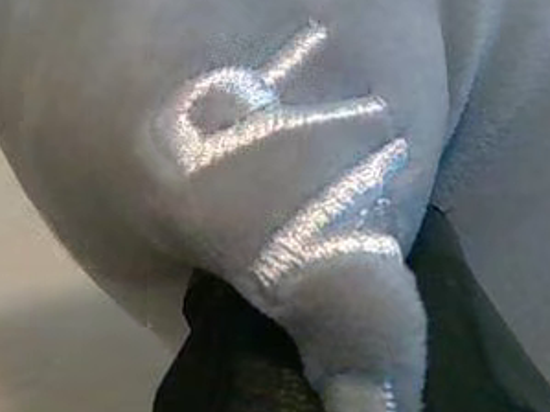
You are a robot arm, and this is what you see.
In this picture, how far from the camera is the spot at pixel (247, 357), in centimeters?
6 centimeters
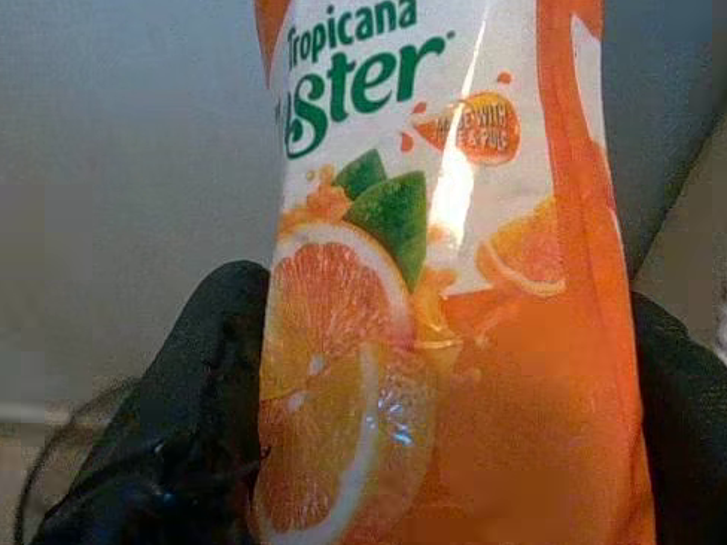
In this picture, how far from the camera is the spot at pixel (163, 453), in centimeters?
6 centimeters
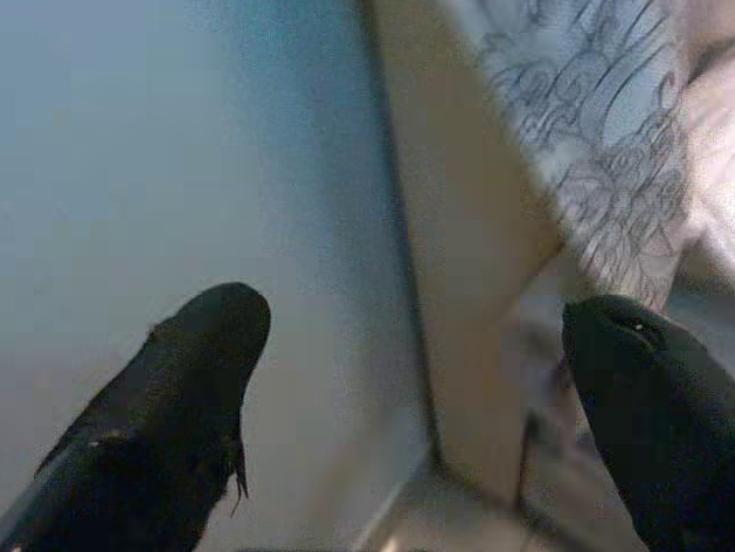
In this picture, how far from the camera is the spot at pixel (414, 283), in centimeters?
47 centimeters
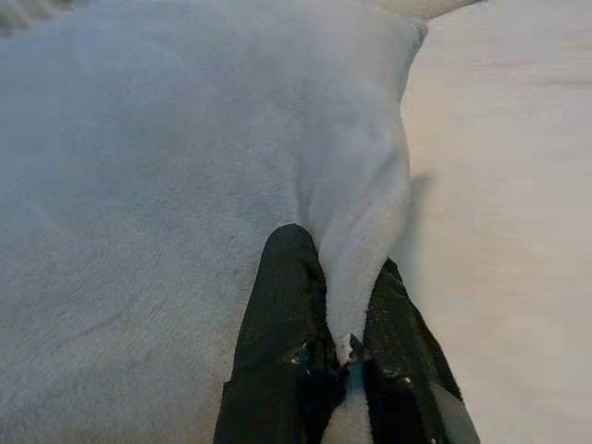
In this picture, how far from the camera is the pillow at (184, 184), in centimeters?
11 centimeters
